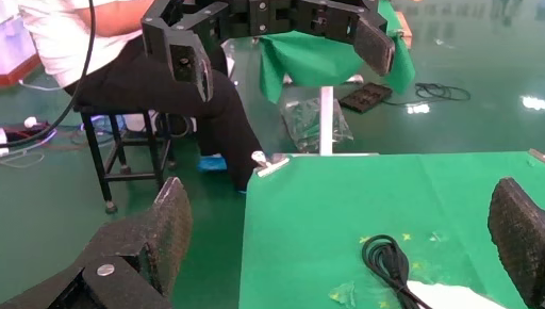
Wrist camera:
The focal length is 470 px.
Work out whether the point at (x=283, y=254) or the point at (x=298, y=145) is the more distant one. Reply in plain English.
Probably the point at (x=298, y=145).

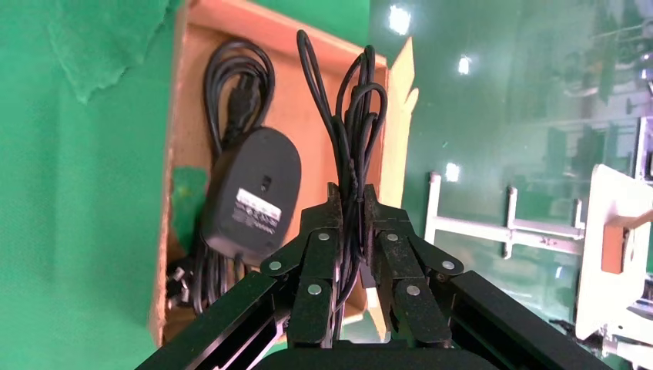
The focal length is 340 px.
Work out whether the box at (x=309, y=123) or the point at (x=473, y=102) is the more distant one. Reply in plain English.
Probably the point at (x=473, y=102).

